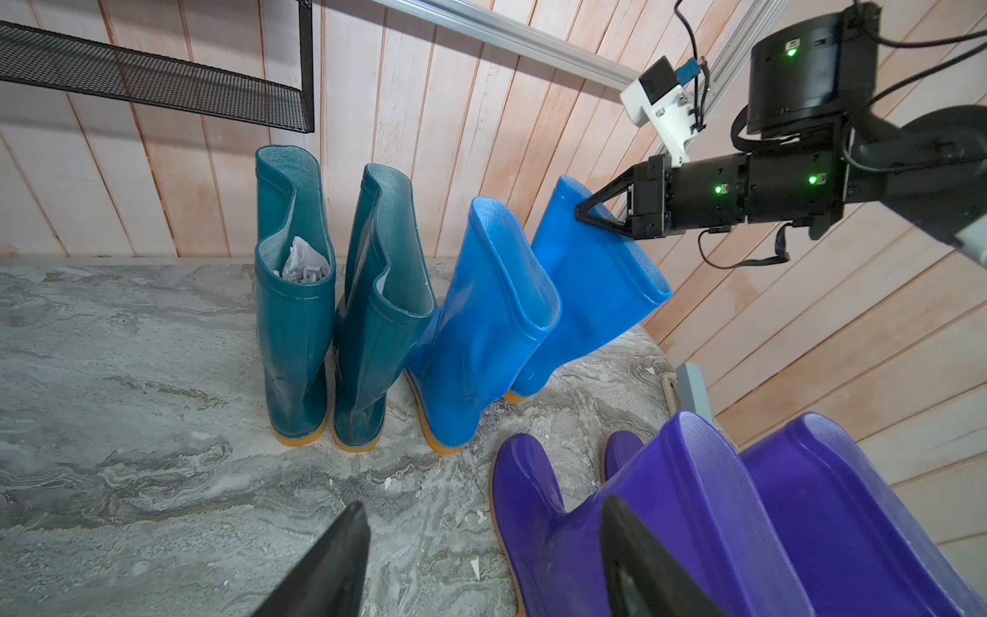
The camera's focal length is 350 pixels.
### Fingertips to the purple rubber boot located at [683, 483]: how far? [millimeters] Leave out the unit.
179

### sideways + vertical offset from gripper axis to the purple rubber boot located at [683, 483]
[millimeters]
right by 124; down by 96

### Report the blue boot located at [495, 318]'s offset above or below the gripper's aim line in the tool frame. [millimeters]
down by 48

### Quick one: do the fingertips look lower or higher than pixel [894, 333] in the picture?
lower

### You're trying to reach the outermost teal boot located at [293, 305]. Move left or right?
left

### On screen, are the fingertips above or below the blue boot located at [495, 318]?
below

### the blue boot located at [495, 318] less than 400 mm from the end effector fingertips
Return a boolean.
true

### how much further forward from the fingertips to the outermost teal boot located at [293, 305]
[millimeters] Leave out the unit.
140

